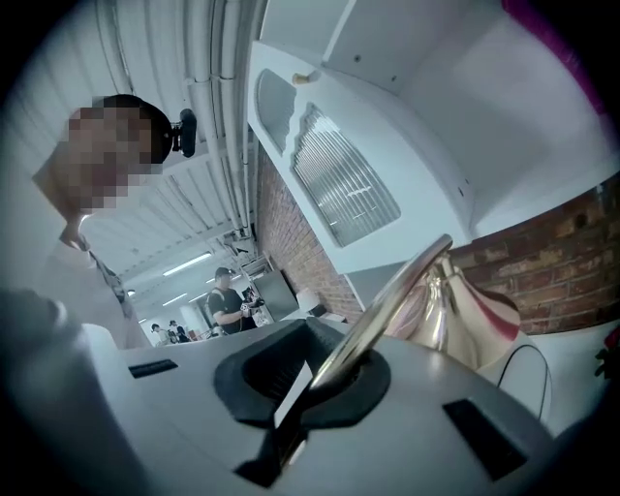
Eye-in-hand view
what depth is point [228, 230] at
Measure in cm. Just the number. 291.7
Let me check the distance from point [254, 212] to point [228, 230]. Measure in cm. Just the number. 79.1
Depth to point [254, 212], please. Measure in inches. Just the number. 104.9
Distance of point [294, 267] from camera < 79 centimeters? No
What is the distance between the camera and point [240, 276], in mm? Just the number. 3446
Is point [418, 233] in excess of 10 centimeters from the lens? Yes
